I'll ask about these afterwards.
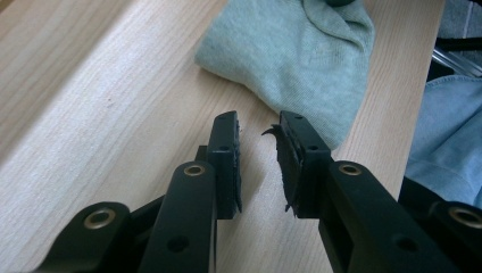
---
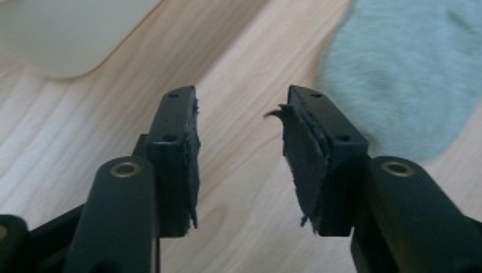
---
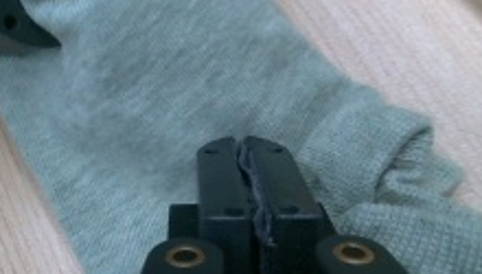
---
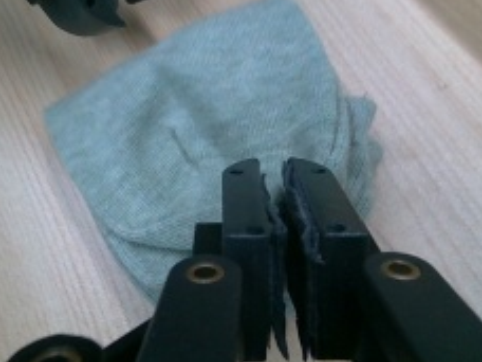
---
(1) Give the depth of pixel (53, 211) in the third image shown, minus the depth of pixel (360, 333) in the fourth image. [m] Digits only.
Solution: 0.04
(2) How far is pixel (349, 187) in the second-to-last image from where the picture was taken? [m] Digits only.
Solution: 0.10
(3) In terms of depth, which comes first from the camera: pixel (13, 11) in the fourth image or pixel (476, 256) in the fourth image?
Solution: pixel (476, 256) in the fourth image
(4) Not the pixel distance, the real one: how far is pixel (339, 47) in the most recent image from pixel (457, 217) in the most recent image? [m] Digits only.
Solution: 0.07
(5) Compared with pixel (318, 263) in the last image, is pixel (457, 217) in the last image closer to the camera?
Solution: no
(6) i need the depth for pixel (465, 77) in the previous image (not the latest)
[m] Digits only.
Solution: 0.12
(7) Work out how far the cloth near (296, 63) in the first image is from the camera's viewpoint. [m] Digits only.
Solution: 0.11
